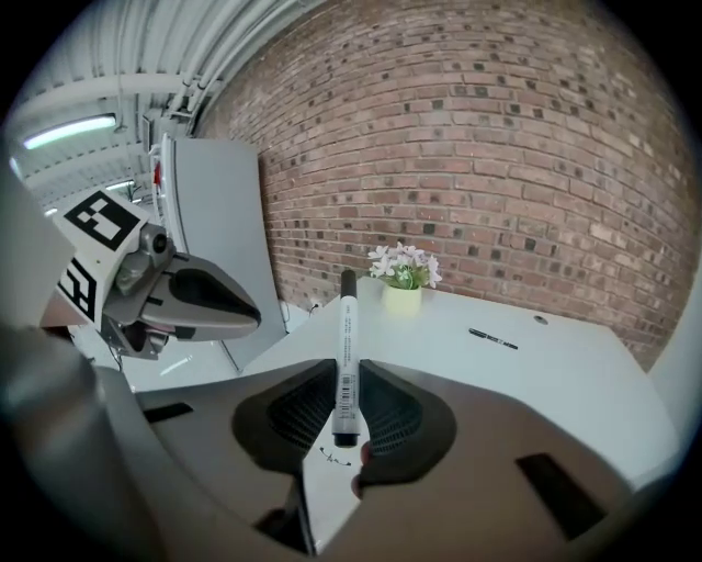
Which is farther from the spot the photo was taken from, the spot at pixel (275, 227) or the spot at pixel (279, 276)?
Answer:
the spot at pixel (279, 276)
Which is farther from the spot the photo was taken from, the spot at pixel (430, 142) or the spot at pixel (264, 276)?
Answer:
the spot at pixel (264, 276)
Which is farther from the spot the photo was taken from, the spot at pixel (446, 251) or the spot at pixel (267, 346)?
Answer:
the spot at pixel (267, 346)
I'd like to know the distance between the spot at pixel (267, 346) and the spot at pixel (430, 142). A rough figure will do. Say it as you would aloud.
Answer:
one hundred sixty-three centimetres
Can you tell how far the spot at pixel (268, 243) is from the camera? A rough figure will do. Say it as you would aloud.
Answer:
one hundred nineteen centimetres
